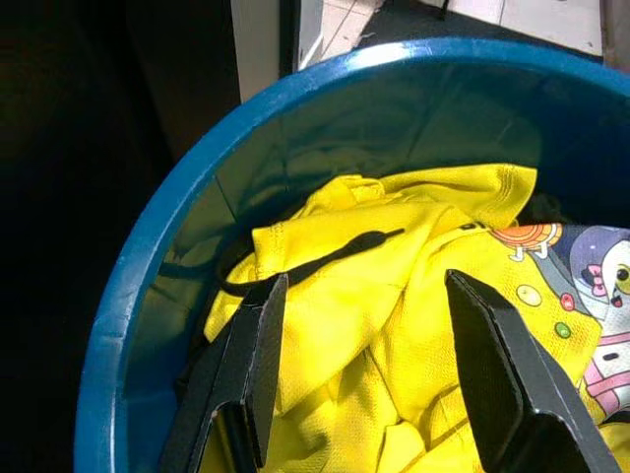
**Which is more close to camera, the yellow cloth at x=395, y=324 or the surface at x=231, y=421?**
The surface at x=231, y=421

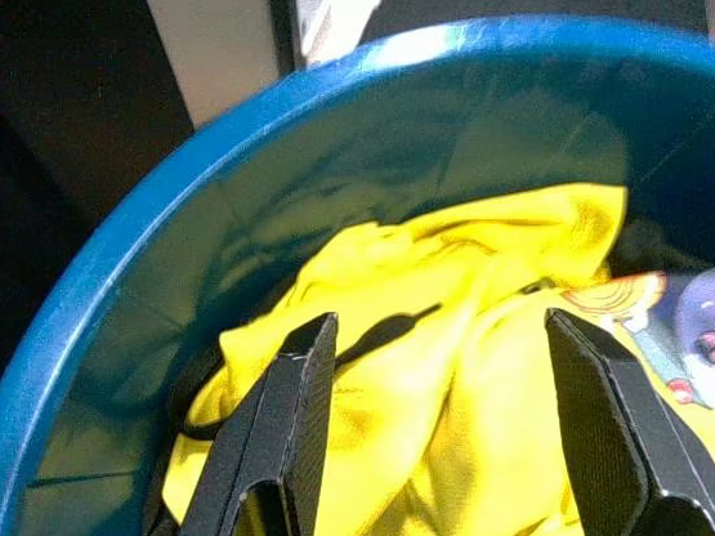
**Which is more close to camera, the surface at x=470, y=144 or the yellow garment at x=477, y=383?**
The yellow garment at x=477, y=383

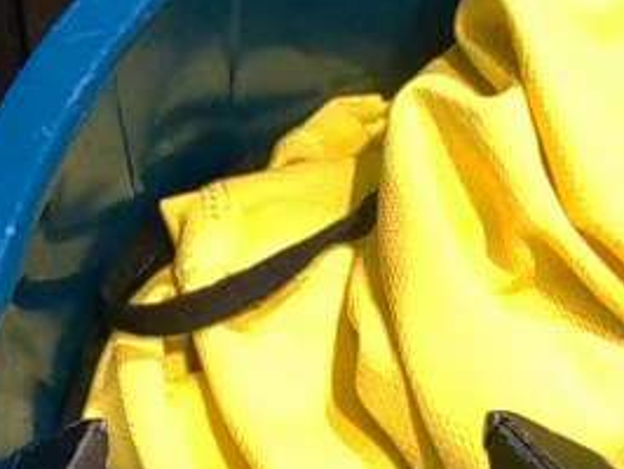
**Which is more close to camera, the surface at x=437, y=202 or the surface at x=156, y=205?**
The surface at x=437, y=202

